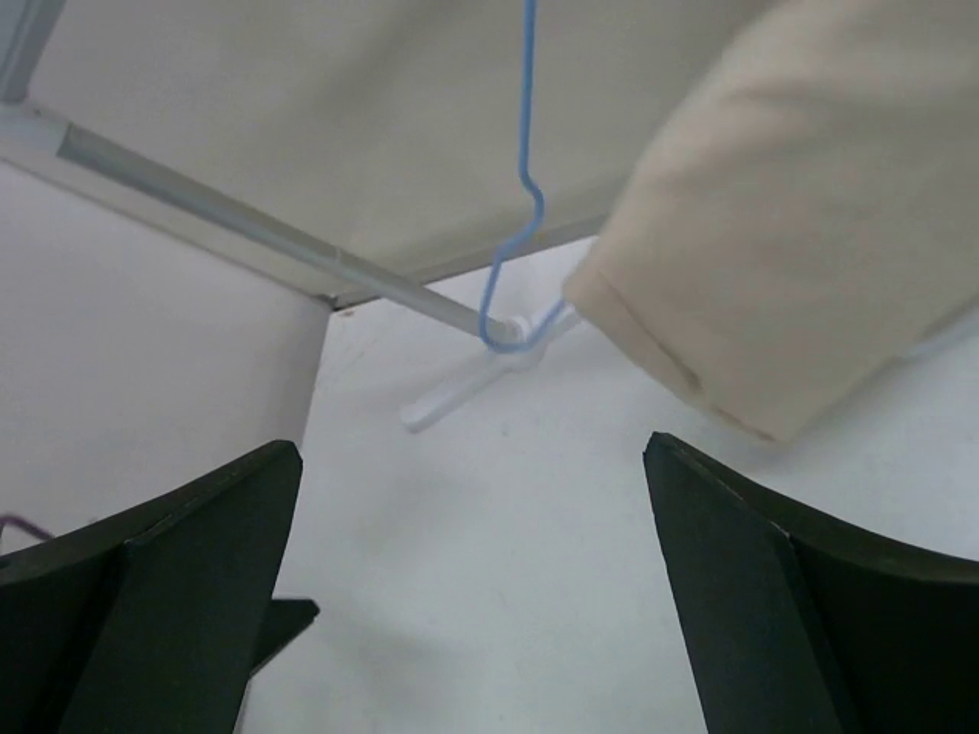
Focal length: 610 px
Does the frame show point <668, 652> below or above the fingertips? Below
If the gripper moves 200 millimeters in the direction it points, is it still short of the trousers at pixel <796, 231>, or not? Nope
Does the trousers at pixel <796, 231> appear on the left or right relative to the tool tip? Right
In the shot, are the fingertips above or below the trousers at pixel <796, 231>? Below
